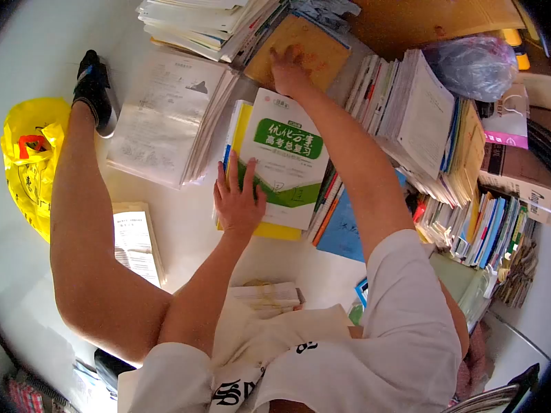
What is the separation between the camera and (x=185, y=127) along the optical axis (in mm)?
380

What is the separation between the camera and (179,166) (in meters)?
0.40

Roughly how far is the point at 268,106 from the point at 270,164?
0.13 m

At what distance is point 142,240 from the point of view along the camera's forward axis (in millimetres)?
469

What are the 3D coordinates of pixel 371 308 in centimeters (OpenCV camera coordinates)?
(12.7, 13.4, 23.3)

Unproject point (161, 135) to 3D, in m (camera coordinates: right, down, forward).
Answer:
(-0.233, -0.147, 0.373)

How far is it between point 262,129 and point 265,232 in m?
0.24

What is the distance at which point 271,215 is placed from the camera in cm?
49.5

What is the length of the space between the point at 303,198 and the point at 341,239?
15.6 cm

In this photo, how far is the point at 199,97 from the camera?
371mm

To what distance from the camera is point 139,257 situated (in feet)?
1.60

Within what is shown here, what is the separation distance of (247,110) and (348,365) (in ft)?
1.59

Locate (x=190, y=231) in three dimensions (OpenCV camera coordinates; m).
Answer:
(-0.220, 0.067, 0.518)

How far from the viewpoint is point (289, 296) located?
1.932 feet

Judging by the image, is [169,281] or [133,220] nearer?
[133,220]

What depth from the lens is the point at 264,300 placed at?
551 mm

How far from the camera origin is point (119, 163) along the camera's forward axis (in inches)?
14.25

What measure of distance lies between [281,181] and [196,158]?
197 millimetres

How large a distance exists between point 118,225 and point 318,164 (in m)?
0.54
